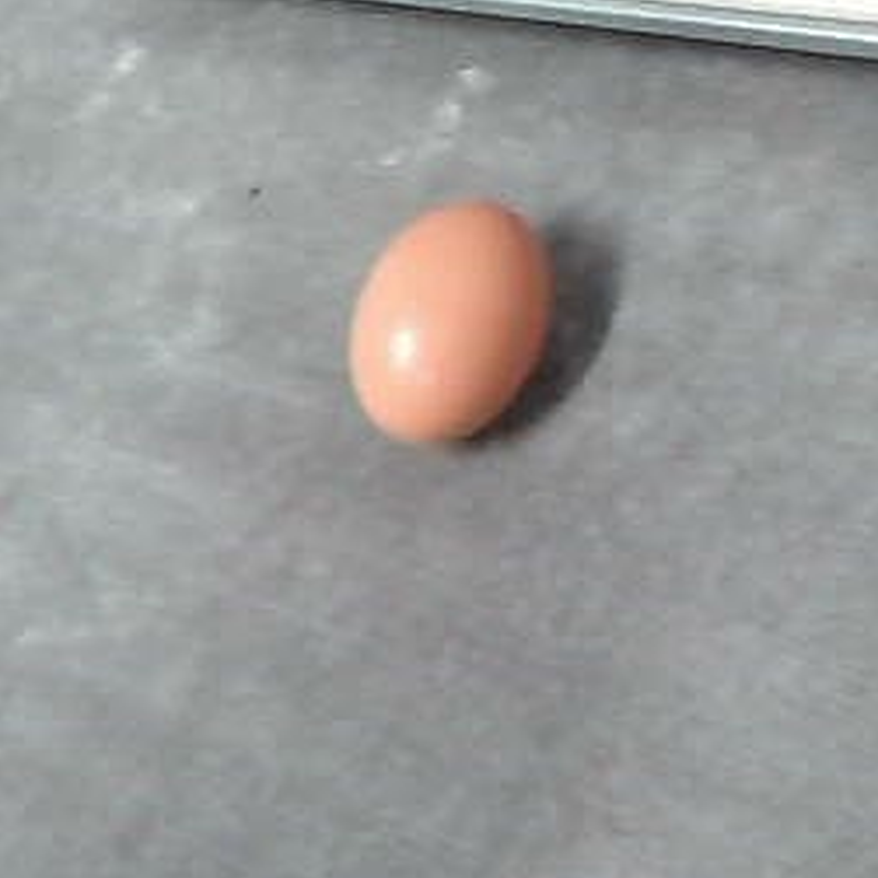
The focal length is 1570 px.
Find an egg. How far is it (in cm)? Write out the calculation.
Pixel: (456, 302)
Edge pixels: (412, 439), (491, 203)
Span in the image = sqrt((491 - 412)**2 + (439 - 203)**2) = 249 px
Actual span ~ 5.7 cm
Distance = focal length * actual span / span in the image = 1570 * 5.7 / 249 = 35.9 cm
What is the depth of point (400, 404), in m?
0.352
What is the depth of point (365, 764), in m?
0.352
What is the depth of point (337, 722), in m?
0.359
